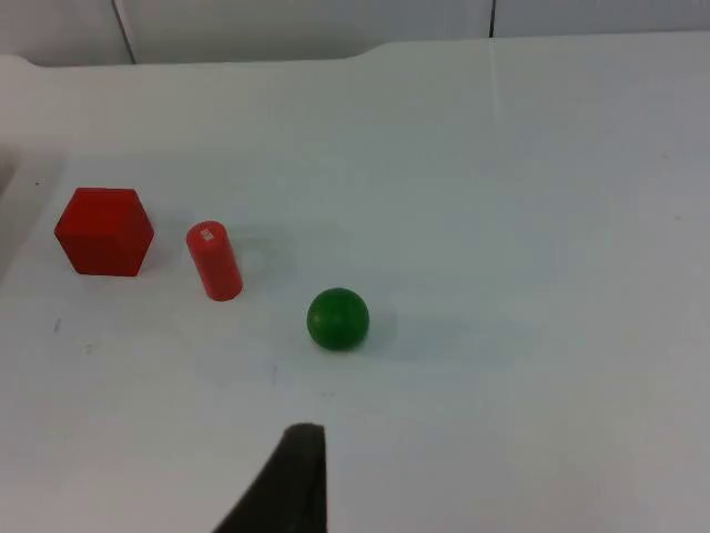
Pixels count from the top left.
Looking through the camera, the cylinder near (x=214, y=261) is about 48.0 centimeters away.
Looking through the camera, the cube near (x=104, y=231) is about 50.1 centimeters away.
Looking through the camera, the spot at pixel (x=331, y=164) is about 61.3 centimeters away.
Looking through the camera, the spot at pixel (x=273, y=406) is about 45.2 centimeters away.
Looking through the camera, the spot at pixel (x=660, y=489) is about 39.8 centimeters away.
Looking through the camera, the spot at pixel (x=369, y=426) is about 43.7 centimeters away.
